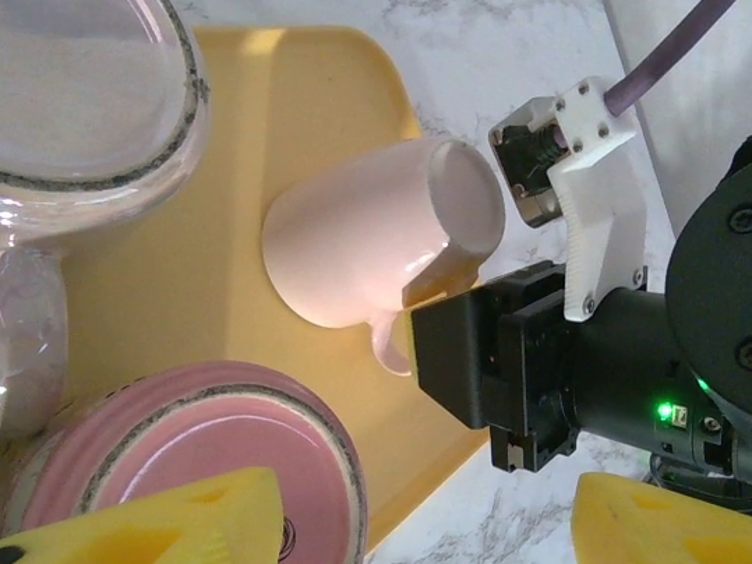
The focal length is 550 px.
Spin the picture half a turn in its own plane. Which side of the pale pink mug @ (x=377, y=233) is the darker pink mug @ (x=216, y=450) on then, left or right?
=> Right
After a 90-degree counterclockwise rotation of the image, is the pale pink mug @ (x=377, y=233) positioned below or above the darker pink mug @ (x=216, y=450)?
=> Above
